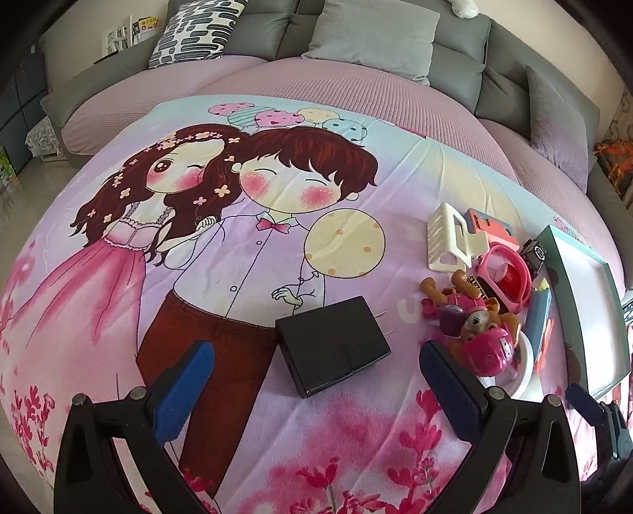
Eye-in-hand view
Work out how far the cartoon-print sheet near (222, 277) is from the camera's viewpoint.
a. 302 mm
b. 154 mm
b
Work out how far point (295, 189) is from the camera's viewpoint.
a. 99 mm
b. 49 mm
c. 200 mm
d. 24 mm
c
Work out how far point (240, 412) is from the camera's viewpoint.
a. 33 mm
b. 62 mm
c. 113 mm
c
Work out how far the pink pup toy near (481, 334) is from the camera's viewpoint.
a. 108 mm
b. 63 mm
a
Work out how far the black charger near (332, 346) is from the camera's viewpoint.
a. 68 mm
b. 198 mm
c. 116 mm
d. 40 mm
c
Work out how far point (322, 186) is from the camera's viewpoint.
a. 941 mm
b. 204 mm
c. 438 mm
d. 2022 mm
b
